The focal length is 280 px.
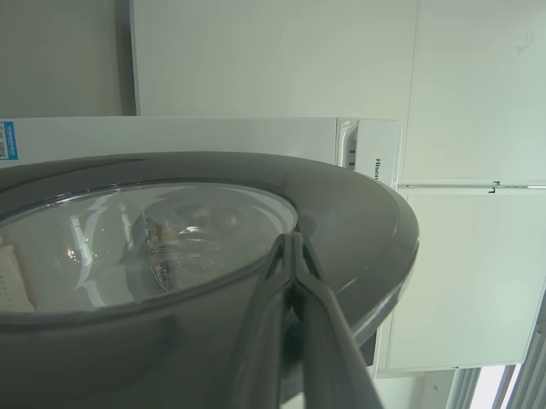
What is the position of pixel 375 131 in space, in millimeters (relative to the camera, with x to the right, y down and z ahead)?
(194, -138, 511)

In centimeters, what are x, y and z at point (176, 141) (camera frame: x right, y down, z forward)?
(-16.9, -11.3, 50.2)

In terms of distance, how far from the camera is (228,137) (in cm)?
49.5

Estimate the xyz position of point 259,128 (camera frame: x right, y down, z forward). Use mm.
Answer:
(-23, -135, 496)

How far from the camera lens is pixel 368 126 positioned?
513 mm

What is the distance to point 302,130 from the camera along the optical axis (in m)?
0.50

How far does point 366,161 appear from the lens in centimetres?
51.9

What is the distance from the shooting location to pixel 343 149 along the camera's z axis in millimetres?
519

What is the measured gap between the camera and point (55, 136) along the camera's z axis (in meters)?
0.51

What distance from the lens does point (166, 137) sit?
50.5 cm

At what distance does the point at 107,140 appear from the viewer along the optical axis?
51.2 cm

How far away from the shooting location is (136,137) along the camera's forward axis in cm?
50.9
